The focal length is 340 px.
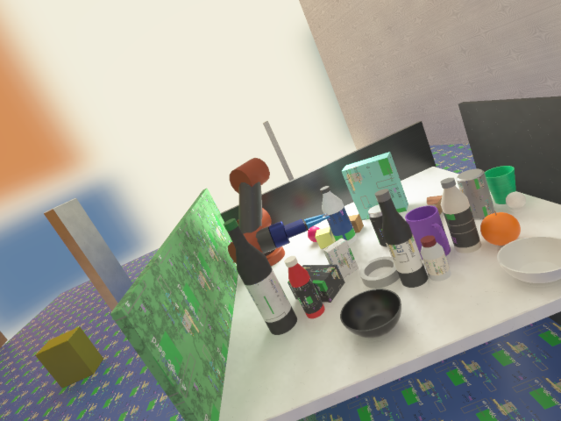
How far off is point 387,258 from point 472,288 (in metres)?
0.225

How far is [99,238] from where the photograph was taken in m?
2.122

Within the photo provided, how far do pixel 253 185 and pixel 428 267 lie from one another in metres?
0.548

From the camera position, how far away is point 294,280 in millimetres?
791

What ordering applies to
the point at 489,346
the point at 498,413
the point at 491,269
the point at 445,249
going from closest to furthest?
the point at 491,269
the point at 445,249
the point at 498,413
the point at 489,346

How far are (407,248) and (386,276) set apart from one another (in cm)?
10.7

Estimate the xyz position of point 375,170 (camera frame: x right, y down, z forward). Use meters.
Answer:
(0.312, -0.131, 1.110)

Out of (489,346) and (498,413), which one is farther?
(489,346)

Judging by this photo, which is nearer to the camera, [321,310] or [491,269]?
[491,269]

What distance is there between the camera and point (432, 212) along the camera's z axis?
83.8 cm

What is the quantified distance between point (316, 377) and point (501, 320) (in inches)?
13.68

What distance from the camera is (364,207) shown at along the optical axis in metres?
1.187

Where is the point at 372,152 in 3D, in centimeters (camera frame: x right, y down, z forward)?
(37.0, -23.5, 136.5)

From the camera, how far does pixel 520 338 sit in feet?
4.499

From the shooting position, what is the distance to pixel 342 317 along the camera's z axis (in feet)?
2.331

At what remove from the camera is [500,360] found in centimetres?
132.0

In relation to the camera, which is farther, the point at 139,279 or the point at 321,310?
the point at 321,310

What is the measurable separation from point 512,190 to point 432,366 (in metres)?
0.889

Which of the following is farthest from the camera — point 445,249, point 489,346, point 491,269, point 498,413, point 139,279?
point 489,346

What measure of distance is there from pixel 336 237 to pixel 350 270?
189mm

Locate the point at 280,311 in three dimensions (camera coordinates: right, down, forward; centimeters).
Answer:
(0.1, 24.1, 80.5)

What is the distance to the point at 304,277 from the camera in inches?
31.18

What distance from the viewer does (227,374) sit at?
771mm
